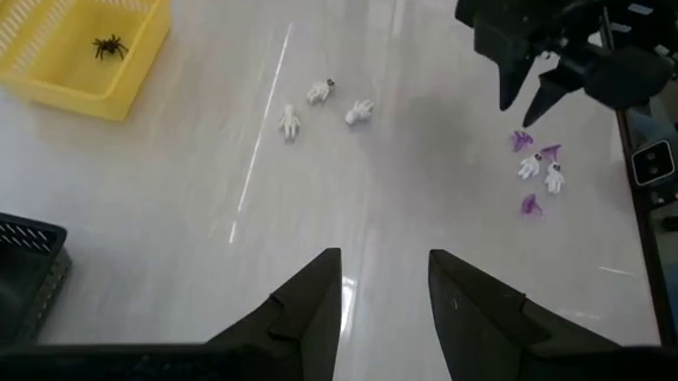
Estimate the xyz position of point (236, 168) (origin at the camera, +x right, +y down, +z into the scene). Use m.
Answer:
(-0.095, -0.021, 0.360)

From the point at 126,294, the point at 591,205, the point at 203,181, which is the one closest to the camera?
the point at 126,294

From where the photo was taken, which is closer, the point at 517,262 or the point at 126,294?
the point at 126,294

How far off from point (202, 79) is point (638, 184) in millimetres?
496

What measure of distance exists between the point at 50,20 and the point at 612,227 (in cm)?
60.9

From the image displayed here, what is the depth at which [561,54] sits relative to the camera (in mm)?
309

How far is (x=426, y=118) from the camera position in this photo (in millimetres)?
419

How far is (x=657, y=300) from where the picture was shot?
1.256ft

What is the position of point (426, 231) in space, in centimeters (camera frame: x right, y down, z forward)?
(8.5, 4.0, 36.7)

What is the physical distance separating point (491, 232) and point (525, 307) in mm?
333

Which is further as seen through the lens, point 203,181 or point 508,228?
point 508,228

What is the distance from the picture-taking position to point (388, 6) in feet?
1.559

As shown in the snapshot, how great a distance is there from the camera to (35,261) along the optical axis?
0.297 metres

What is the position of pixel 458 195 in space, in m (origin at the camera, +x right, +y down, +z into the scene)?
(0.123, 0.005, 0.389)

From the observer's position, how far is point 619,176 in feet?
1.437

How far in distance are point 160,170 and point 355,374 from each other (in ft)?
0.802

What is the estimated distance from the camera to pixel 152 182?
342mm

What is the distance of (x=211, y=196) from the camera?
0.346 m

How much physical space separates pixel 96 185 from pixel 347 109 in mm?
243

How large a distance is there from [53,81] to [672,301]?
25.66 inches

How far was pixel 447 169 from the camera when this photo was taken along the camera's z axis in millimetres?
399

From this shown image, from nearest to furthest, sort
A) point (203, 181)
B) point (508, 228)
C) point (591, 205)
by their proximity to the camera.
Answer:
1. point (203, 181)
2. point (508, 228)
3. point (591, 205)
